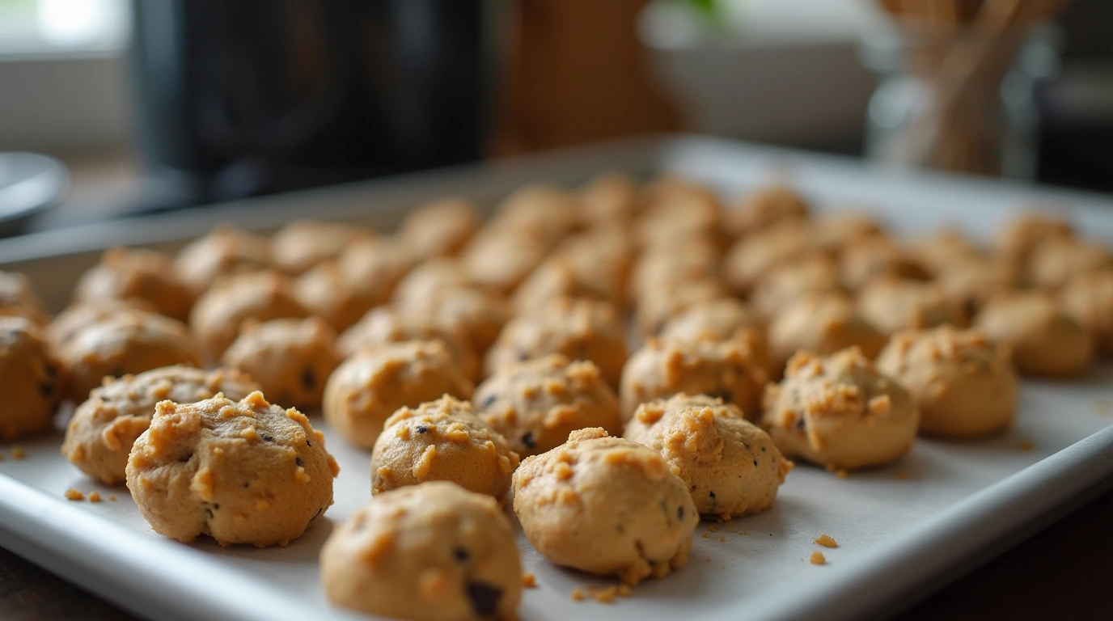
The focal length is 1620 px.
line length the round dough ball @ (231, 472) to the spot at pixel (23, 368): 7.4 cm
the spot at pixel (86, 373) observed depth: 36.8 cm
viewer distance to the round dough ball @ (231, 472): 31.4 cm
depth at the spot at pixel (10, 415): 35.6 cm
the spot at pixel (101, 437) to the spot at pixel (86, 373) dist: 3.6 cm
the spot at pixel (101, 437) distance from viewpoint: 33.7 cm
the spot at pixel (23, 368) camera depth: 36.0 cm
